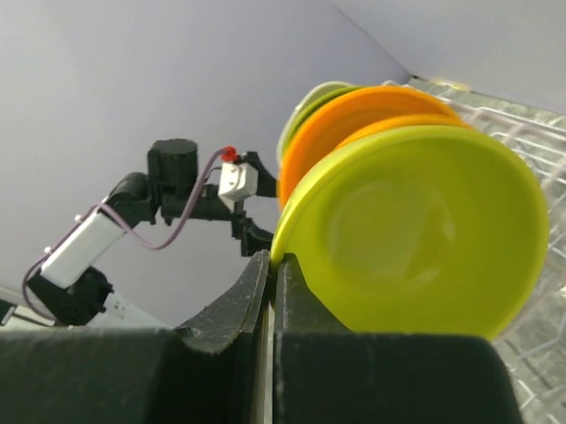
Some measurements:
Which one is more in the foreground, the spot at (557, 53) or the spot at (532, 104)?
the spot at (557, 53)
Say which is nearer to the lens: the spot at (165, 324) or the spot at (232, 43).
the spot at (232, 43)
depth of the spot at (234, 45)
(in cm) Roughly is fine.
84 cm
I need to know which of the spot at (143, 35) and the spot at (425, 126) is farther from the camera.
the spot at (143, 35)
